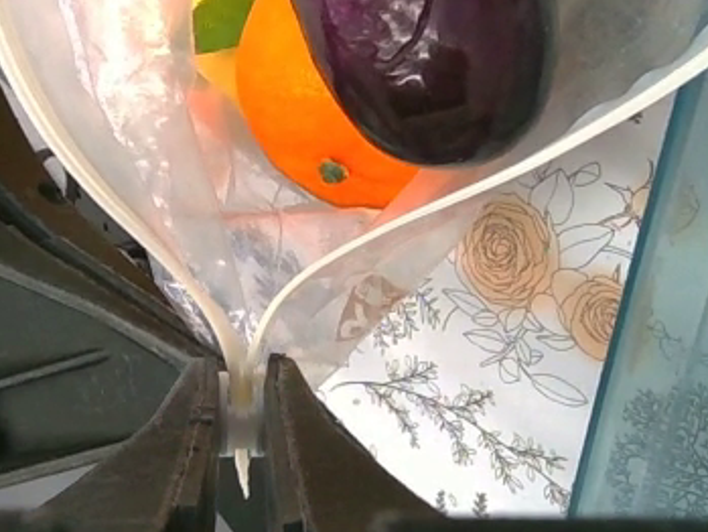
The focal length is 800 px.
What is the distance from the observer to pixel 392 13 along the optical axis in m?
0.138

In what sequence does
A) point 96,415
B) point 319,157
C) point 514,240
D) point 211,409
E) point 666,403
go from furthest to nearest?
point 514,240, point 666,403, point 319,157, point 96,415, point 211,409

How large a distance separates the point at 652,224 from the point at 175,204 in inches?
5.93

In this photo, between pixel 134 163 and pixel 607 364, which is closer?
pixel 134 163

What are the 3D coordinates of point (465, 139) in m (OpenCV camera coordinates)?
(0.019, -0.023, 0.146)

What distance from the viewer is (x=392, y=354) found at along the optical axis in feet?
1.060

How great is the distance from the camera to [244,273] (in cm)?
15.0

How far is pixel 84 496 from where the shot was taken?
7.9 cm

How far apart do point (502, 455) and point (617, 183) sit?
0.106 metres

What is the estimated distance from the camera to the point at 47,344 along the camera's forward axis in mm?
171

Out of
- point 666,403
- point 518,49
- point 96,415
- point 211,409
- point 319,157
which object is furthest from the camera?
point 666,403

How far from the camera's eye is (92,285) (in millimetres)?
168

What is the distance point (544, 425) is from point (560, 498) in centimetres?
2.5

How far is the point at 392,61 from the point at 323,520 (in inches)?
3.47

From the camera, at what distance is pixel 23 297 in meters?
0.171

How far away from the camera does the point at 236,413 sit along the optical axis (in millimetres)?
130

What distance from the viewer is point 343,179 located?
19.9cm

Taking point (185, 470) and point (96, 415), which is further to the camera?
point (96, 415)

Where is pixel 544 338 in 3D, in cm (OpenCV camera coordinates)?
(6.2, 2.4, 27.1)

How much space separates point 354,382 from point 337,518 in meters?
0.267

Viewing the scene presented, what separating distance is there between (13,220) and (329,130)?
0.078m

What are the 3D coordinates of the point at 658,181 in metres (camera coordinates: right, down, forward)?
(0.084, -0.024, 0.235)

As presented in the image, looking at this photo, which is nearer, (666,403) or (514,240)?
(666,403)
